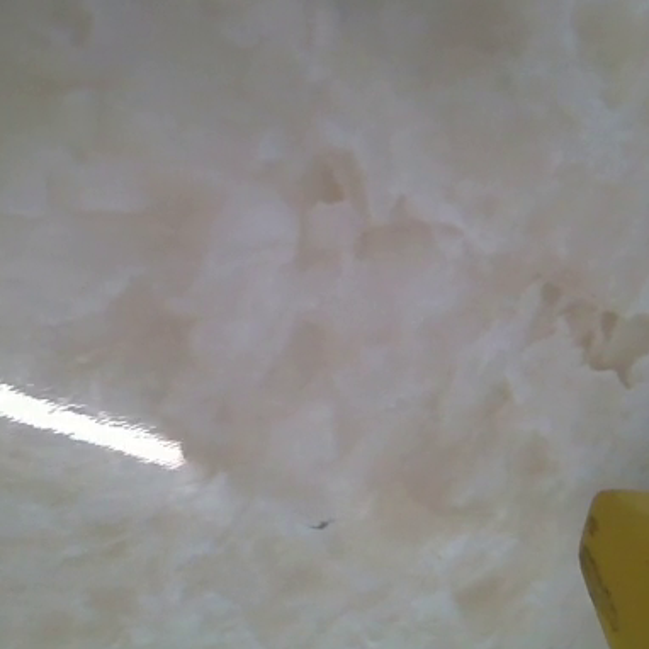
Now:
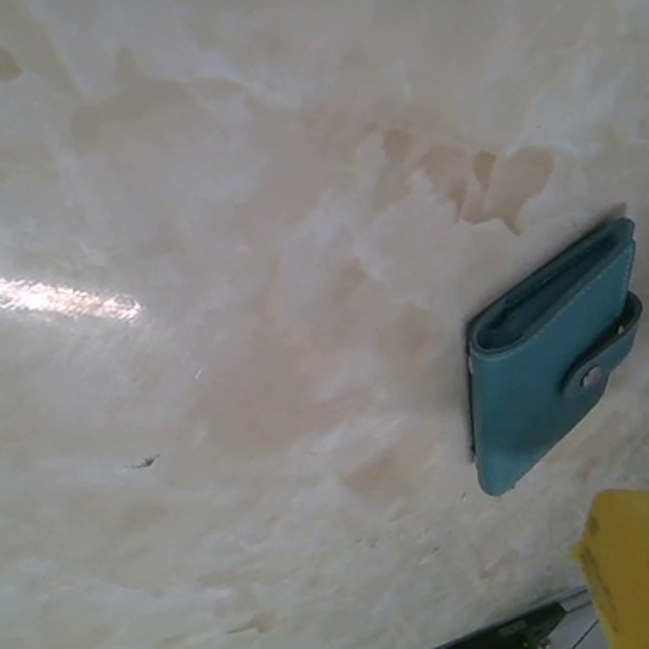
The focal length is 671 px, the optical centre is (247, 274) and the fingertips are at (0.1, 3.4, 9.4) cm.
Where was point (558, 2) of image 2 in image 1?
out of view
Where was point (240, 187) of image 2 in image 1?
[444, 305]
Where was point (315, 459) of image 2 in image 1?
[439, 564]
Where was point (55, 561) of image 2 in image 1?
[230, 602]
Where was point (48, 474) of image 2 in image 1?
[256, 512]
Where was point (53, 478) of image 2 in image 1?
[258, 517]
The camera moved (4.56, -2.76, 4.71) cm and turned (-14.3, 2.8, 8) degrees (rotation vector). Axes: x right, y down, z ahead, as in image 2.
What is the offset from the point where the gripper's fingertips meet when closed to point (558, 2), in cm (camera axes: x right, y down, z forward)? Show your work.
Match in image 1: out of view, so can't triangulate
Estimated depth ≈ 16.3 cm
Right of the camera ≈ 7.7 cm
Down from the camera ≈ -6.7 cm
From the fingertips = (right, down, depth) - fingertips = (7.7, -6.7, 16.3) - (0.1, 3.4, 9.4) = (7.6, -10.1, 6.9) cm
Between the fingers? no
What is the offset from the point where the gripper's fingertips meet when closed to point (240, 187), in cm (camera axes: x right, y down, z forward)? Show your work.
Match in image 1: (444, 305)
Lens distortion: small
Without the rotation = (444, 305) rotated by (14.3, -2.8, -8) degrees = (404, 111)
Shift in x = 404 - 240 = 164 px
Pixels from centre = 404 - 247 = 157 px
Depth = (focal length · move right - pixels from centre · move ahead) / shift = (671 · 4.56 - 157 · 4.71) / 164 = (3059.76 - 739.47) / 164 = 2320.29 / 164 = 14.1 cm
Right of the camera = (x - centre x) · depth / focal length = (240 - 247) · 14.1 / 671 = -0.1 cm
Down from the camera = (y - centre y) · depth / focal length = (187 - 274) · 14.1 / 671 = -1.8 cm
From the fingertips = (right, down, depth) - fingertips = (-0.1, -1.8, 14.1) - (0.1, 3.4, 9.4) = (-0.2, -5.2, 4.7) cm
Between the fingers? no
